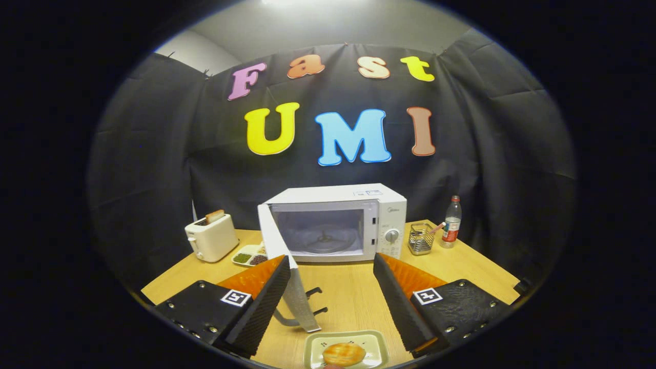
I'm trying to tell which is farther from the camera, the wooden table at [348, 294] or the cream toaster at [211, 237].
[1] the cream toaster [2] the wooden table

[1] the cream toaster

Which lies at the greater depth: the plastic bottle at [451, 222] or the surface at [443, 185]?
[1] the surface at [443, 185] [2] the plastic bottle at [451, 222]

[1] the surface at [443, 185]

How far off is the surface at [341, 74] from whoever took this picture?
[1] 423 mm [2] 689 mm

[2] 689 mm

Depth estimate for the surface at [222, 241], please.
[1] 256 mm [2] 525 mm

[2] 525 mm

distance from the cream toaster at [211, 237] to the wooden table at [348, 294]?
[1] 735 mm [2] 500 mm

[2] 500 mm

Give the depth of the surface at [394, 118] relative to the camera.
[1] 348 mm [2] 703 mm [3] 172 mm [4] 85 mm

[2] 703 mm

